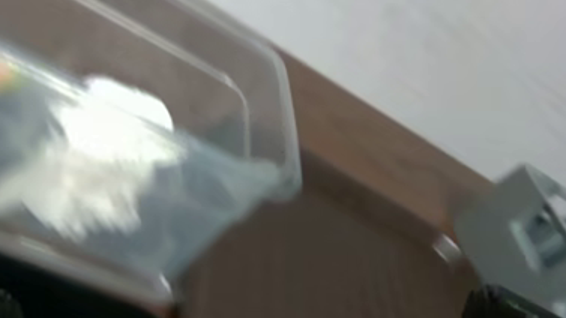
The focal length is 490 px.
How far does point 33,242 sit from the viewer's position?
225 millimetres

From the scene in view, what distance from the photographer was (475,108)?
0.69 metres

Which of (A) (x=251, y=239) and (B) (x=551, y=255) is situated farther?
(B) (x=551, y=255)

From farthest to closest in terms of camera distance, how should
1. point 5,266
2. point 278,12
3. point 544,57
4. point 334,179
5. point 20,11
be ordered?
point 544,57
point 278,12
point 334,179
point 20,11
point 5,266

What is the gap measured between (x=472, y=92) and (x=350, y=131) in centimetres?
20.9

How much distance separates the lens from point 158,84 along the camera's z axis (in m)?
0.32

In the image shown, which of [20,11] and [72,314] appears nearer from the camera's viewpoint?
[72,314]

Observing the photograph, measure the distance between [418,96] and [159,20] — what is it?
0.46 meters

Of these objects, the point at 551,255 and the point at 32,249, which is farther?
the point at 551,255

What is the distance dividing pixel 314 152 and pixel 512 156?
0.40 meters

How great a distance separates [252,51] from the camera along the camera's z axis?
30.2 centimetres

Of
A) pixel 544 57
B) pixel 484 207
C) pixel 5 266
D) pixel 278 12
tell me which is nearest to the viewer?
pixel 5 266

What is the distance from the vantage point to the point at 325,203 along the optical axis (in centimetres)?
42.9

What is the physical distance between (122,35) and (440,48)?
457 millimetres

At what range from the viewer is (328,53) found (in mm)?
626

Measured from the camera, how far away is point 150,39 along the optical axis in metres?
0.29

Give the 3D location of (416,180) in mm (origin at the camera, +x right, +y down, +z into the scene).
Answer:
(157, 25, 595)

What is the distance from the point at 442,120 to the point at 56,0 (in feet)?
1.82

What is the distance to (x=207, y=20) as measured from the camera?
29.1 cm

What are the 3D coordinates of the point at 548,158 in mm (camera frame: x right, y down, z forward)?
(390, -2, 752)

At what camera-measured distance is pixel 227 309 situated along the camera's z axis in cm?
28.3

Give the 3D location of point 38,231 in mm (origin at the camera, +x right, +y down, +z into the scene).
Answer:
(-116, 35, 223)

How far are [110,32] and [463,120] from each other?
54.4 cm
